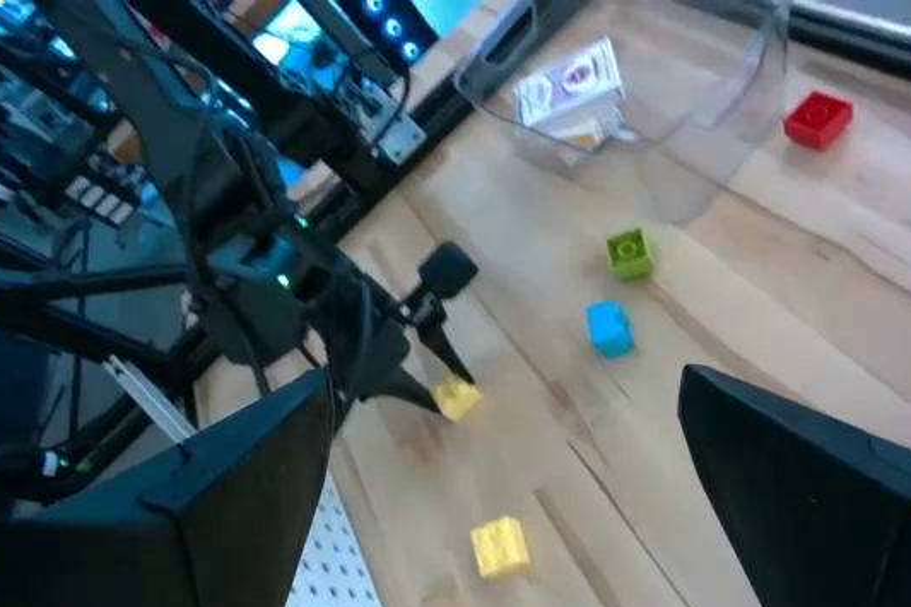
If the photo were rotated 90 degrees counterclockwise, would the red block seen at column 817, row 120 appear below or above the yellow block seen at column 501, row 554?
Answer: above
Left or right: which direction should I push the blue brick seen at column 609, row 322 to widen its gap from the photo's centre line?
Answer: right
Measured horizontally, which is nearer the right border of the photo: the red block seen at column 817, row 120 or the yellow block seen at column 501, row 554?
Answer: the red block
